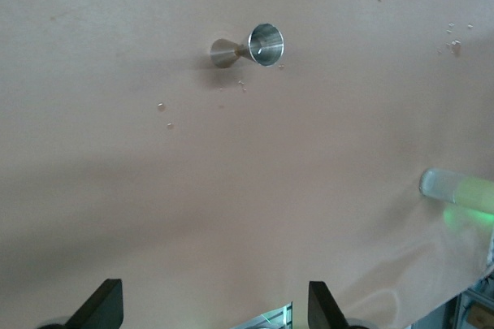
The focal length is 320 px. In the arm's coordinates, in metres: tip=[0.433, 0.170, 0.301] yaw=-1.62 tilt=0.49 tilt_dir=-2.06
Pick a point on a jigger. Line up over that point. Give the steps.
Jigger: at (263, 45)
Where the gripper would land: (129, 156)
Offset right in the picture ≈ 0.160 m
Offset up in the picture ≈ 0.138 m
Picture right, in the arm's axes = (cos(yaw), sin(yaw)) = (cos(-1.62), sin(-1.62)) = (-0.049, -0.999)
Picture up, in the arm's axes = (-sin(yaw), cos(yaw)) = (0.999, -0.049)
Move = offset right × picture right + offset up × picture up = 0.160 × (-0.049, -0.999) + 0.138 × (0.999, -0.049) = (0.130, -0.167) m
Target = tip + move = (0.433, 0.170) + (0.130, -0.167) = (0.563, 0.003) m
Length of the move = √(0.130² + (-0.167)²) = 0.212 m
Lined up before moving (within 0.02 m)? 0.212 ≥ 0.02, so no
